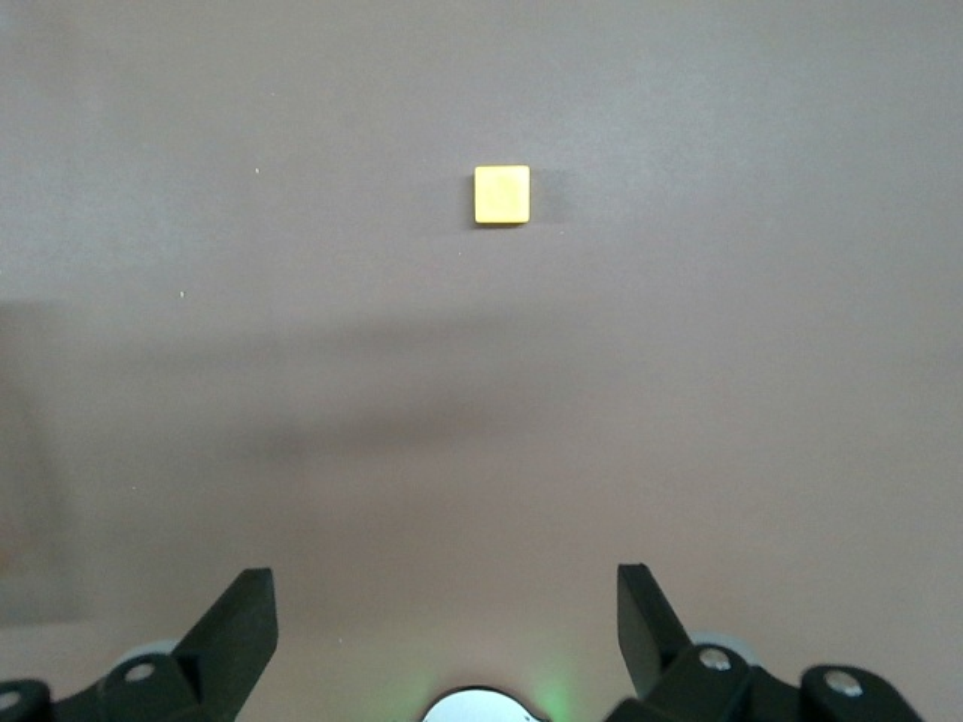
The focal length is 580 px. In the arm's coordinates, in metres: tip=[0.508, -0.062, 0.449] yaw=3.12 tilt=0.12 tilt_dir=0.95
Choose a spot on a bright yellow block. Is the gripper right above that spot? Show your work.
Bright yellow block: at (500, 187)
Where the gripper would land: (499, 327)
Gap right in the image ≈ 0.003 m
Gap up in the image ≈ 0.137 m
Image right, in the arm's axes = (cos(yaw), sin(yaw)) = (cos(3.12), sin(3.12)) = (-1.000, 0.022)
Image up, in the arm's axes = (-sin(yaw), cos(yaw)) = (-0.022, -1.000)
Move = gap right * image right + gap up * image up = 0.003 * (-1.000, 0.022) + 0.137 * (-0.022, -1.000) = (-0.006, -0.137) m
Goal = tip + move = (0.508, -0.062) + (-0.006, -0.137) = (0.502, -0.199) m
Length of the move = sqrt((-0.006)^2 + (-0.137)^2) = 0.137 m
Lined up (within 0.02 m)? 0.137 >= 0.02, so no
